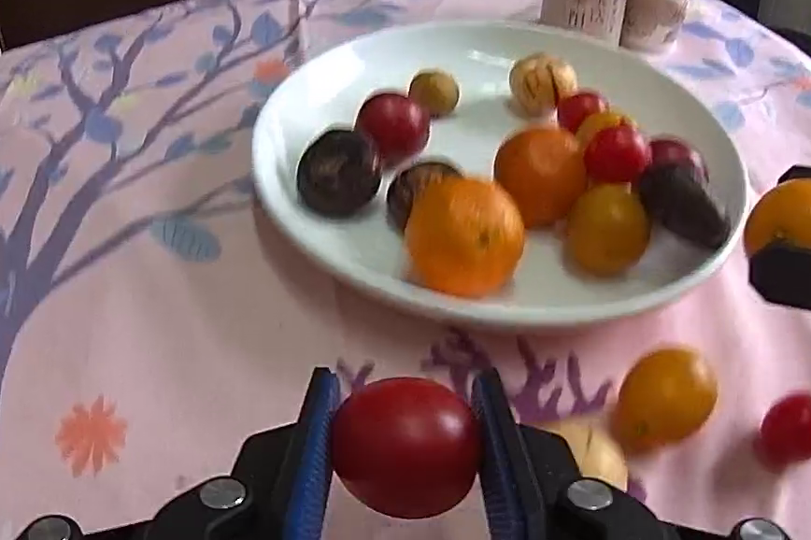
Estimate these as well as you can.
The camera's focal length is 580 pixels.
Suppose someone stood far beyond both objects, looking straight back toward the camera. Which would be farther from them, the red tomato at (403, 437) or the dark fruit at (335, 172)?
The red tomato.
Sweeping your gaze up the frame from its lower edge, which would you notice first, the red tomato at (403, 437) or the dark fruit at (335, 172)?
The red tomato.
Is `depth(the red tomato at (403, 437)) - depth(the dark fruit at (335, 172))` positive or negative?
Negative.
